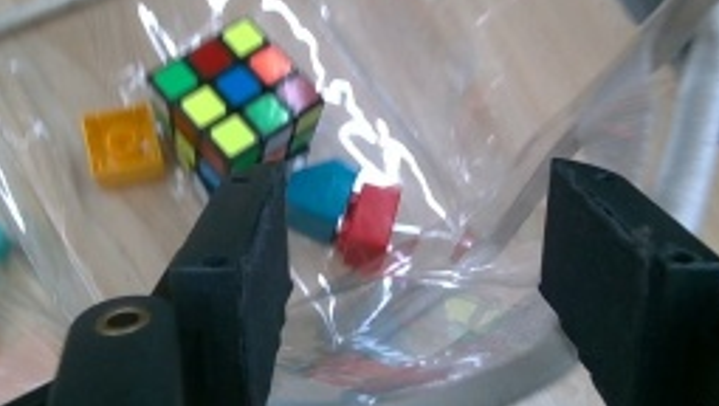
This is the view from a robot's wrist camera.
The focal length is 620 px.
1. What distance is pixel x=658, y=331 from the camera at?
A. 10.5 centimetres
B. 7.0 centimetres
B. 7.0 centimetres
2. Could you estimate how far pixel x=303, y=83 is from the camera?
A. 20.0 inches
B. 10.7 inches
B. 10.7 inches
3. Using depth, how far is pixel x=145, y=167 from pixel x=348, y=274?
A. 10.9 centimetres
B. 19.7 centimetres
A. 10.9 centimetres
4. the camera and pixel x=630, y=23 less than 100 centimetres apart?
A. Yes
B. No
A. Yes
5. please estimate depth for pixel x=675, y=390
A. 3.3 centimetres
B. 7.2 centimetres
B. 7.2 centimetres
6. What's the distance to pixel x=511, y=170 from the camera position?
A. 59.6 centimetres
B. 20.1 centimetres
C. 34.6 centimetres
C. 34.6 centimetres
